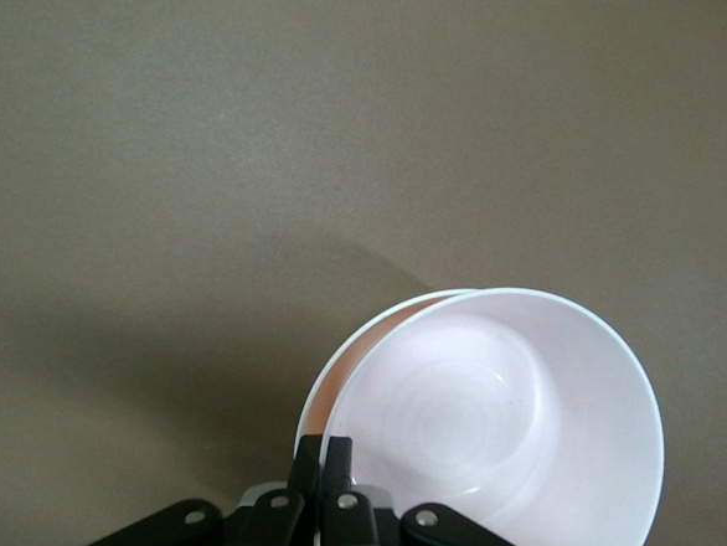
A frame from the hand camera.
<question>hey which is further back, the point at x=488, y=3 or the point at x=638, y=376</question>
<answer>The point at x=488, y=3 is farther.</answer>
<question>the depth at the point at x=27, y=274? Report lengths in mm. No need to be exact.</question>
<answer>Depth: 182 mm.</answer>
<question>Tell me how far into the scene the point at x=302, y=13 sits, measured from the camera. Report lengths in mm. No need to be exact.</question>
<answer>About 192 mm from the camera.</answer>
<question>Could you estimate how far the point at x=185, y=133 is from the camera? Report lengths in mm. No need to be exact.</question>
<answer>The camera is 188 mm from the point at x=185, y=133.</answer>
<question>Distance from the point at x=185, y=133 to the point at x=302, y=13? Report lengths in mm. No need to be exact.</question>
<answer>~67 mm</answer>
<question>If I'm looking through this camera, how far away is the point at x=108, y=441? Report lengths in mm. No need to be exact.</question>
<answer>Close to 192 mm.</answer>
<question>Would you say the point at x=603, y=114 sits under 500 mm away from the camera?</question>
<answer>yes</answer>
